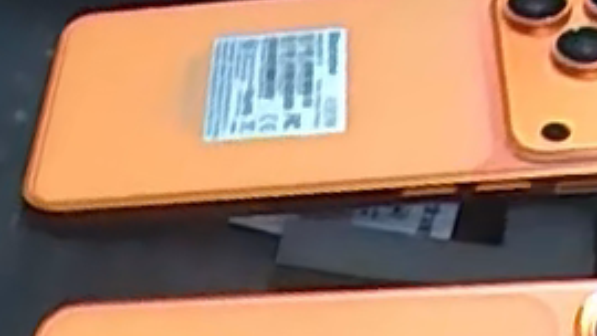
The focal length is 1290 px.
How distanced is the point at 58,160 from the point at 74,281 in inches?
1.21

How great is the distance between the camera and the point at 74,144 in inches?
12.48

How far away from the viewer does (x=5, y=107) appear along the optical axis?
0.346m

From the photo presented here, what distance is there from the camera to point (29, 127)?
340mm

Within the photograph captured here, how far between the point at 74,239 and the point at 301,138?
2.36 inches

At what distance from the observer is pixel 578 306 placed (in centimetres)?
26.1

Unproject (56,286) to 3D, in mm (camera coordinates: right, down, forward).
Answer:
(-57, 28, 302)

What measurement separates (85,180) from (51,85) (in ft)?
0.146

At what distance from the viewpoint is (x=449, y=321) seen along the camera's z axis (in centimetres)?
26.8

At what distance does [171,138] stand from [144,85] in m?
0.024

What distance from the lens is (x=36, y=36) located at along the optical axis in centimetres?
35.9

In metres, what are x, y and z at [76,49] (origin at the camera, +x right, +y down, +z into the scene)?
(-0.059, -0.031, 0.347)

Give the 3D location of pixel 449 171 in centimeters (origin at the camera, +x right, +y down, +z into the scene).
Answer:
(3.4, 0.1, 29.4)

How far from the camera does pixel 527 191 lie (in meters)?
0.295

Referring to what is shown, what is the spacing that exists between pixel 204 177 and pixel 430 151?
0.054 meters

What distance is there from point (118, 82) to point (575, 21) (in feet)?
0.381

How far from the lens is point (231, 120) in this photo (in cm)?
31.6

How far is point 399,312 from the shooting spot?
0.271m
